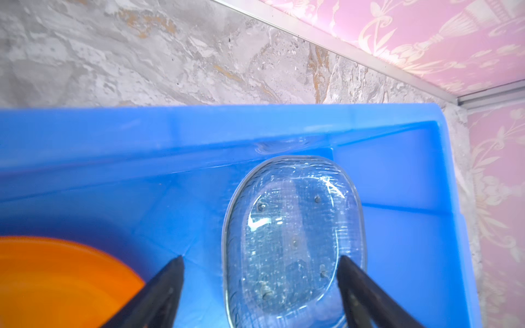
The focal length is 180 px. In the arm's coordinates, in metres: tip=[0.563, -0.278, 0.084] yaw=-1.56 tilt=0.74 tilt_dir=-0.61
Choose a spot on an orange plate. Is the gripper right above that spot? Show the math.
Orange plate: pixel (66, 286)
Where the gripper would land: (232, 245)
Offset right in the image: about -0.086 m
Offset up in the image: about -0.008 m
Image right, in the arm's axes = (cos(yaw), sin(yaw)) = (cos(-1.56), sin(-1.56)) = (0.011, -1.000)
Image up, in the arm's axes = (-sin(yaw), cos(yaw)) = (1.000, 0.011)
Move = offset right * image right + offset up * image up = -0.086 * (0.011, -1.000) + (-0.008) * (1.000, 0.011) = (-0.009, 0.086) m
Goal = tip + move = (0.563, -0.278) + (-0.009, 0.086) = (0.554, -0.192) m
Distance to move = sqrt((-0.009)^2 + 0.086^2) = 0.086 m
Lined up (within 0.02 m)? 0.086 >= 0.02, so no
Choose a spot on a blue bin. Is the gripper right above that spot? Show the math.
Blue bin: pixel (152, 201)
Where the gripper would land: (232, 245)
Offset right in the image: about -0.051 m
Offset up in the image: about 0.030 m
Image right, in the arm's axes = (cos(yaw), sin(yaw)) = (cos(-1.56), sin(-1.56)) = (0.011, -1.000)
Image up, in the arm's axes = (-sin(yaw), cos(yaw)) = (1.000, 0.011)
Move = offset right * image right + offset up * image up = -0.051 * (0.011, -1.000) + 0.030 * (1.000, 0.011) = (0.029, 0.051) m
Goal = tip + move = (0.563, -0.278) + (0.029, 0.051) = (0.592, -0.227) m
Distance to move = sqrt(0.029^2 + 0.051^2) = 0.059 m
Lined up (within 0.02 m)? 0.059 >= 0.02, so no
